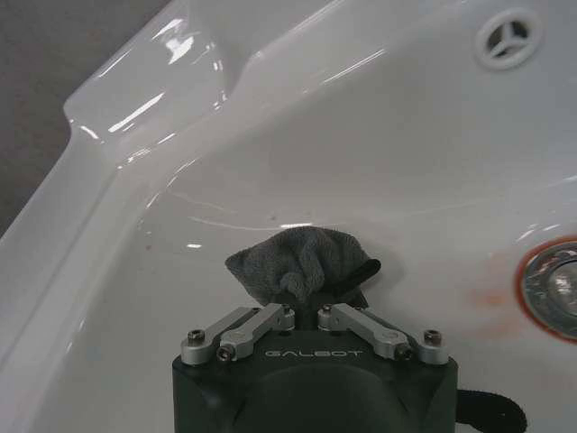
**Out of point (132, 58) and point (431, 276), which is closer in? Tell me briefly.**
Closer: point (431, 276)

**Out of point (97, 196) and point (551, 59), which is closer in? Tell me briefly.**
Closer: point (551, 59)

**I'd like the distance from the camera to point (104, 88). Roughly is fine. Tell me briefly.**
Depth: 36 centimeters.

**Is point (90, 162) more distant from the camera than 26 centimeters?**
Yes

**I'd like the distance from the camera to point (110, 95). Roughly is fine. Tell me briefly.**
36 centimeters, roughly.

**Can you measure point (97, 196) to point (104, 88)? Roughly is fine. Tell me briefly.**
I get 11 centimeters.

